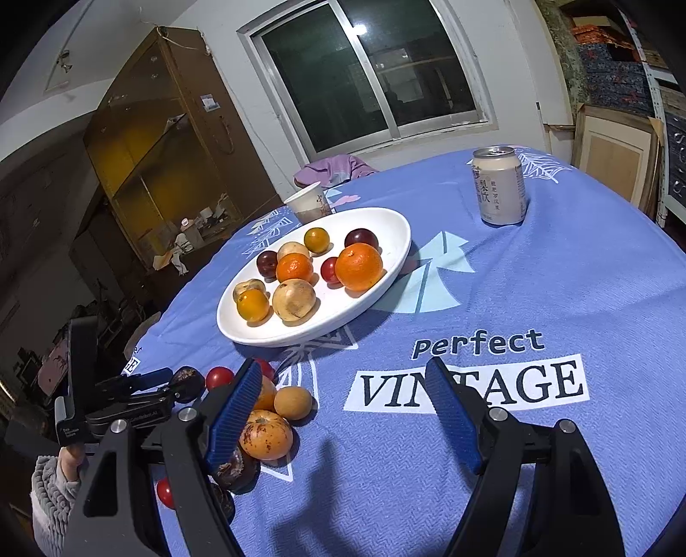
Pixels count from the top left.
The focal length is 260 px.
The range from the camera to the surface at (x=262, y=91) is 1175 millimetres.
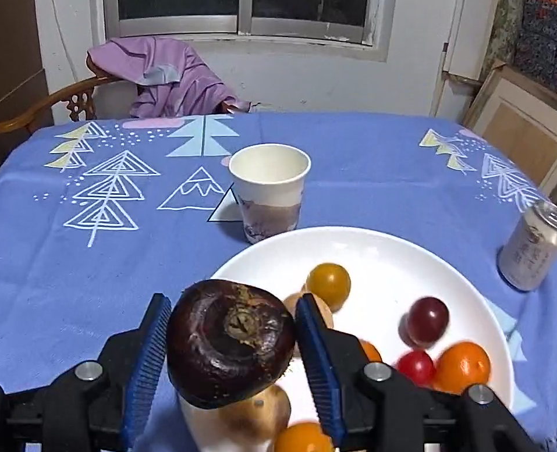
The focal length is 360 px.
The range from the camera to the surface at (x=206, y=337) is 102 millimetres.
